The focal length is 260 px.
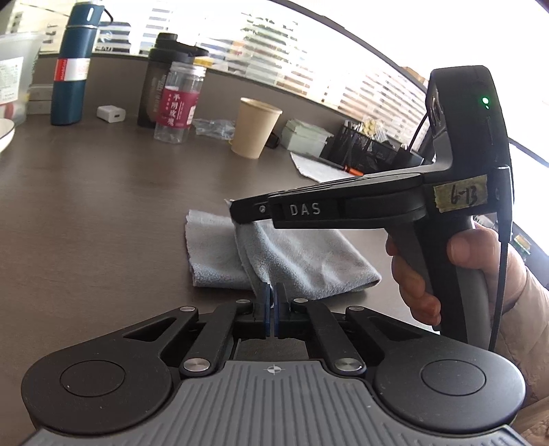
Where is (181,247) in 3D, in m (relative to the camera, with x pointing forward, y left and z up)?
(0.198, 0.075, -0.014)

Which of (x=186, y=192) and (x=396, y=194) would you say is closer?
(x=396, y=194)

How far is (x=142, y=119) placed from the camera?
40.5 cm

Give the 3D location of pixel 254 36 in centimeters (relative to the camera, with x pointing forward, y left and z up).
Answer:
(45.1, 4.5, 42.7)

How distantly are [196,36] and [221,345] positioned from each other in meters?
0.582

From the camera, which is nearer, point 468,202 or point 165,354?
point 165,354

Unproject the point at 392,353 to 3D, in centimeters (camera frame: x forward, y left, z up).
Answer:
(6.2, -3.4, -3.5)

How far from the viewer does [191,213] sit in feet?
0.775

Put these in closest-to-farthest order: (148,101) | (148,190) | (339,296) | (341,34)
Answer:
(339,296)
(148,190)
(148,101)
(341,34)

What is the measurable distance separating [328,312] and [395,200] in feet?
0.173

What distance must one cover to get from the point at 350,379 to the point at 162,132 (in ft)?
1.375

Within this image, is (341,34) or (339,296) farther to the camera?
(341,34)

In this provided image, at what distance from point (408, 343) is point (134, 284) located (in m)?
0.159

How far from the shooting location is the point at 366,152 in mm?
613

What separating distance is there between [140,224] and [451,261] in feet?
0.746

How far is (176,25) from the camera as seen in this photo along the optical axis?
38.2 centimetres

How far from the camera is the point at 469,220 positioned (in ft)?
0.351

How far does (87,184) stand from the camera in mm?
216

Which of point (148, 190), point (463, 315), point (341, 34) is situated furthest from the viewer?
point (341, 34)

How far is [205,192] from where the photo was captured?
11.15 inches

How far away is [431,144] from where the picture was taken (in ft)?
2.544

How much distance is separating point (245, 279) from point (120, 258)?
95 mm

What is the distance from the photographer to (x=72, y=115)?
1.043 feet
